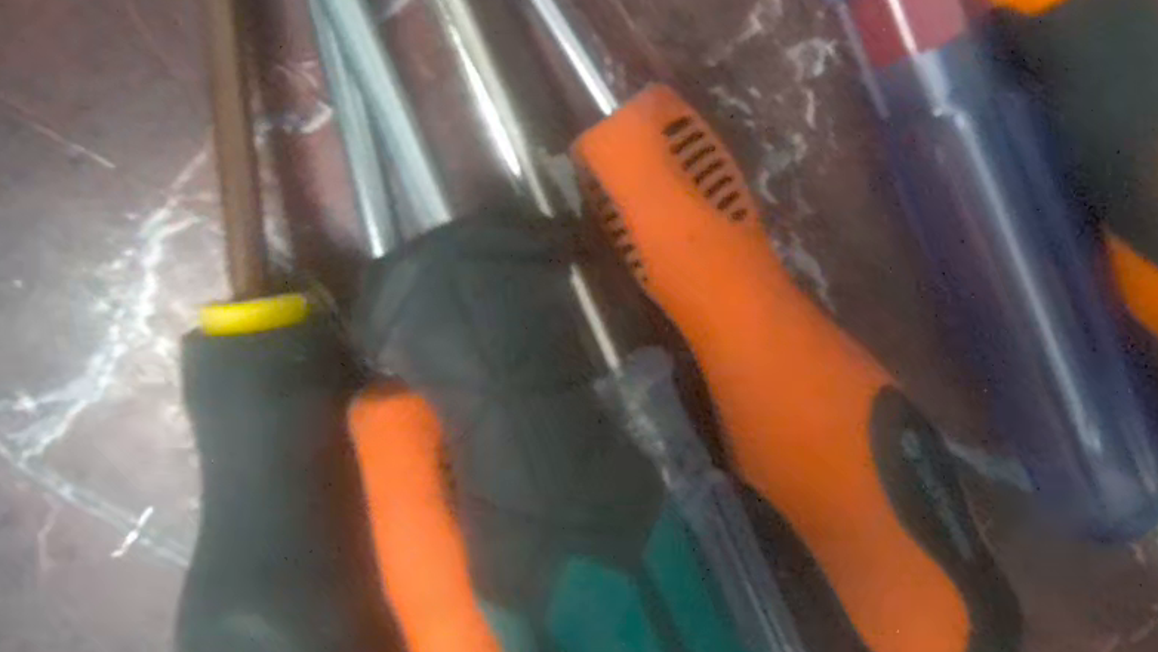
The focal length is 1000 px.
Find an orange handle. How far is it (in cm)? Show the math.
Location: (843, 457)
Edge pixels: (729, 452), (867, 353)
Span in the image = sqrt((867 - 729)^2 + (452 - 353)^2) = 170 px
True span ≈ 2.1 cm
Depth = focal length * true span / span in the image = 1000 * 2.1 / 170 = 12.4 cm
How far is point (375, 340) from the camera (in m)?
0.11
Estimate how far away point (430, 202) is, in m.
0.13
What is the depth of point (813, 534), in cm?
12.2
